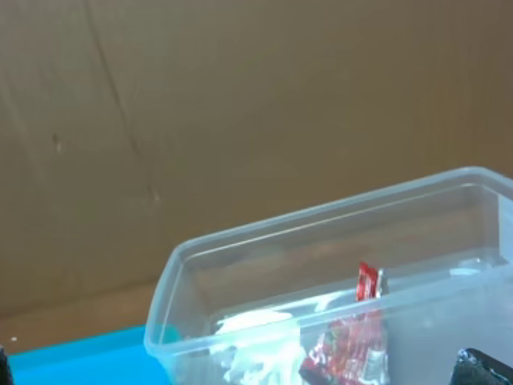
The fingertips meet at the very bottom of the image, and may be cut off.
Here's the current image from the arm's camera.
Please tell me the depth of the red wrapper located at (343, 365) as seen from the camera.
=> 31.3 cm
Which direction and how far sideways to align the fingertips with the red wrapper located at (343, 365)?
=> right: 7.8 cm
